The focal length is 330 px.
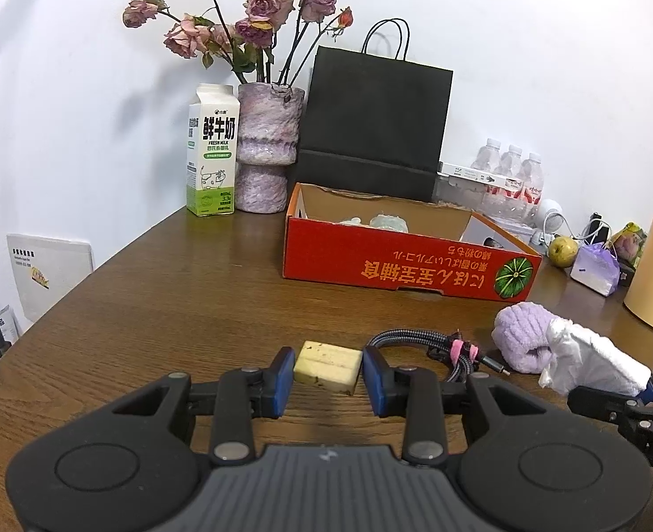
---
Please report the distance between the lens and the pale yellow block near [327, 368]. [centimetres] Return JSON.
{"estimate_cm": 14.2}
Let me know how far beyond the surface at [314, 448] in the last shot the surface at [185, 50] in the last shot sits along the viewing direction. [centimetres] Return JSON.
{"estimate_cm": 32.7}
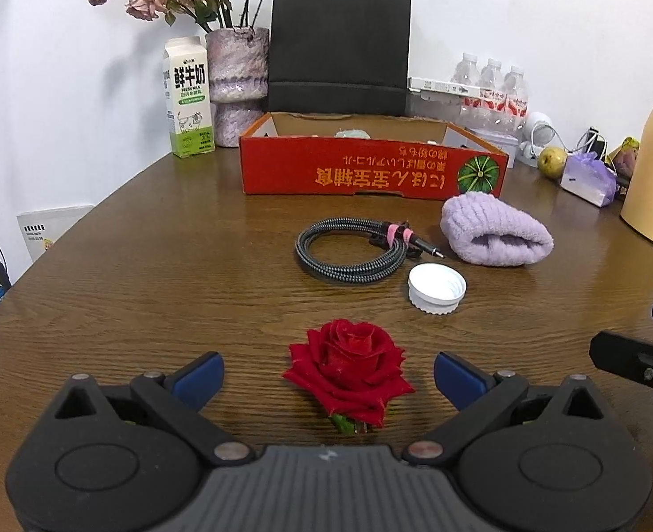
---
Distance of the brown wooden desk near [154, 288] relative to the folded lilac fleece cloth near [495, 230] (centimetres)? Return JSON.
{"estimate_cm": 27.8}
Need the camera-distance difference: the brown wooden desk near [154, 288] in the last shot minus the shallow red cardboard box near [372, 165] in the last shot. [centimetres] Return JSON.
{"estimate_cm": -13.2}
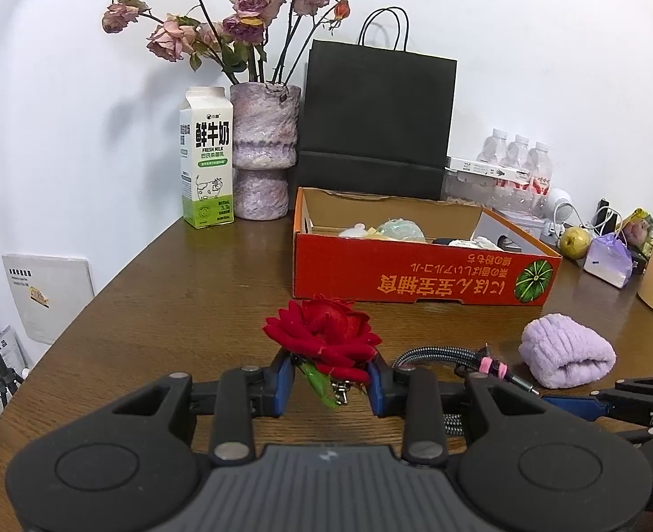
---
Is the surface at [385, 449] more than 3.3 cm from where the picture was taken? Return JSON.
{"estimate": true}
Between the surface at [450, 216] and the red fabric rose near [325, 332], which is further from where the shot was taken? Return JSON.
{"estimate": "surface at [450, 216]"}
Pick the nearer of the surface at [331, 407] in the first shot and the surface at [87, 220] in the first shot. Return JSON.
{"estimate": "surface at [331, 407] in the first shot"}
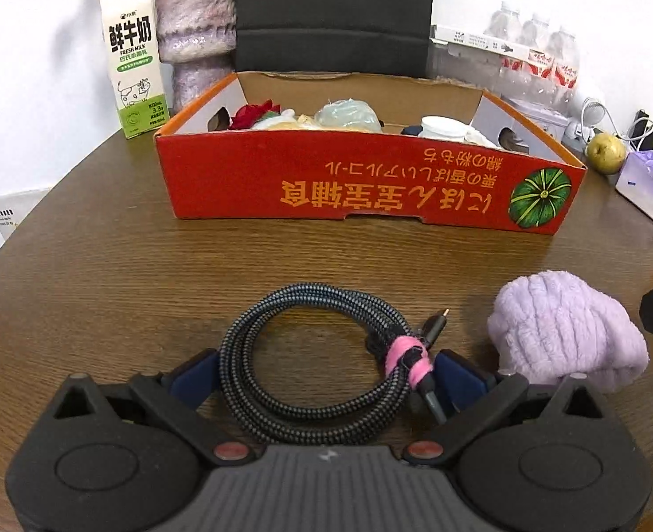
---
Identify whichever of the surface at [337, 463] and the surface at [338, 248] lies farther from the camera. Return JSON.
{"estimate": "surface at [338, 248]"}
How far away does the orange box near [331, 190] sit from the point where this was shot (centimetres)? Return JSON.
{"estimate_cm": 22.2}
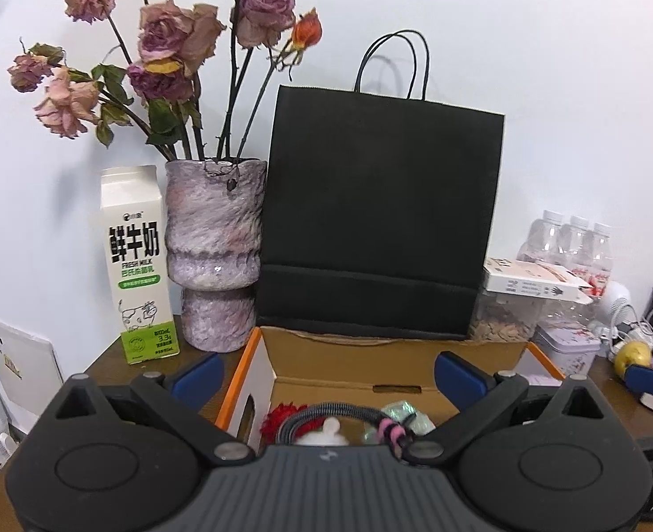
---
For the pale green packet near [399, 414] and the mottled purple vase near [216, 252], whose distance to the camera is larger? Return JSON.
{"estimate": "mottled purple vase"}
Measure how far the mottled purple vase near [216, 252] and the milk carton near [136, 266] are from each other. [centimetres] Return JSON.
{"estimate_cm": 9.5}
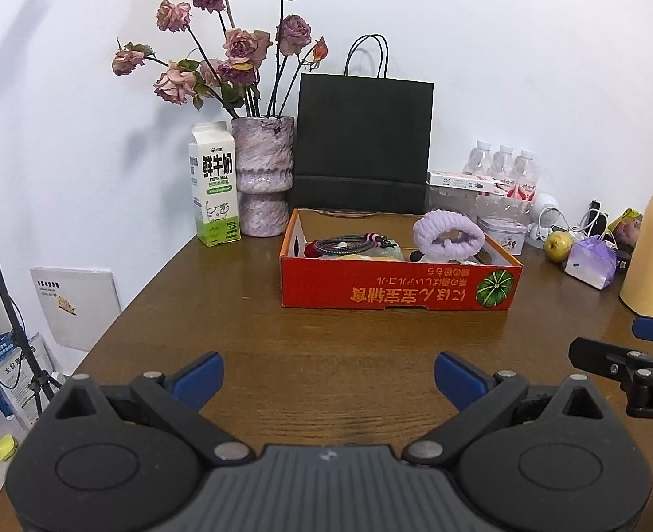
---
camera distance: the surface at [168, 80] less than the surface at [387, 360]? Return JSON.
{"estimate": false}
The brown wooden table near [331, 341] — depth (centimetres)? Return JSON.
{"estimate_cm": 36.6}
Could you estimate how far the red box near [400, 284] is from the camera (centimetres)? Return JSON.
{"estimate_cm": 40.7}
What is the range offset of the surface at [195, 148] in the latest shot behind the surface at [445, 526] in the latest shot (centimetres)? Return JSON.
{"estimate_cm": 50.3}
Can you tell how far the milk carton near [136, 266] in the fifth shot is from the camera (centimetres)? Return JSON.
{"estimate_cm": 32.9}
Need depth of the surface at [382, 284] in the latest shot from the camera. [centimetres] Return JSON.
{"estimate_cm": 40.8}
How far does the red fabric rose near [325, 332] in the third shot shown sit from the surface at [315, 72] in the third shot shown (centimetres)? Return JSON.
{"estimate_cm": 49.5}
